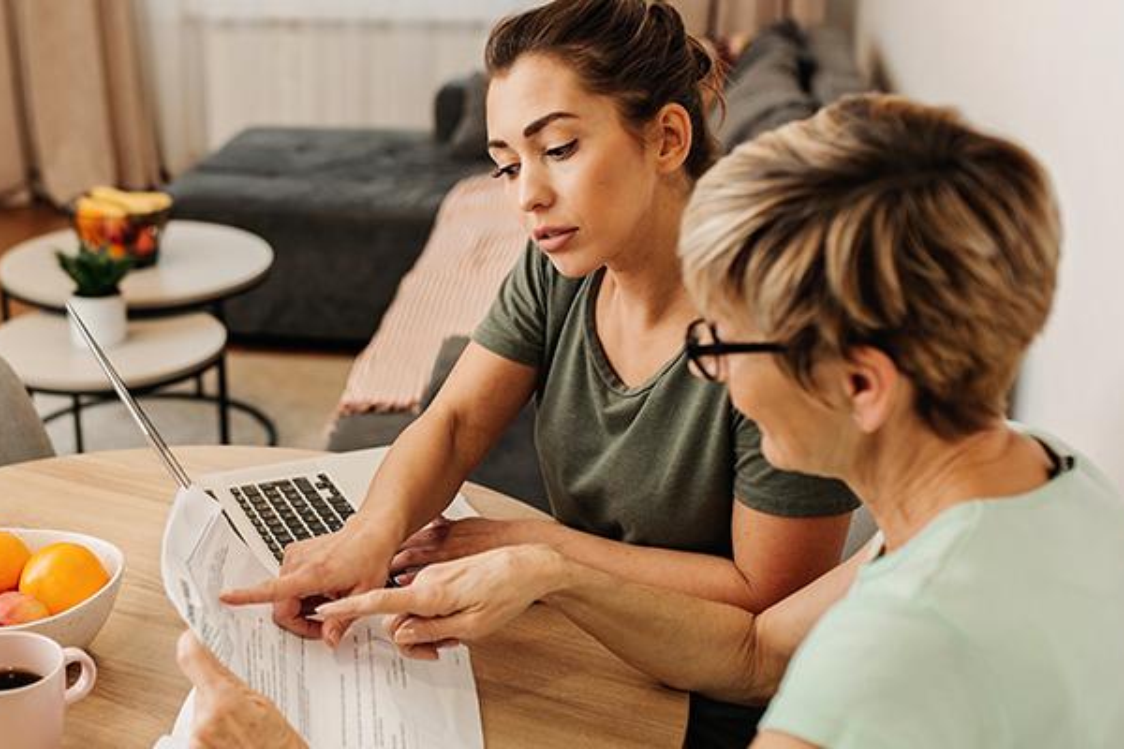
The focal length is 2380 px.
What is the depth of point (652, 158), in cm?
297.7
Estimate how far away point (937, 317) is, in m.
2.358
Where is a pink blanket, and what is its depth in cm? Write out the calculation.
Position in the image: (439, 296)
Edge pixels: (362, 412), (504, 186)
Apparent size = sqrt((504 - 362)**2 + (412 - 186)**2) = 267 px
Physical size ~ 55.4 cm
Depth = focal length * physical size / apparent size = 2380 * 55.4 / 267 = 493.8 cm
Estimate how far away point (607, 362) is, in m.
3.056
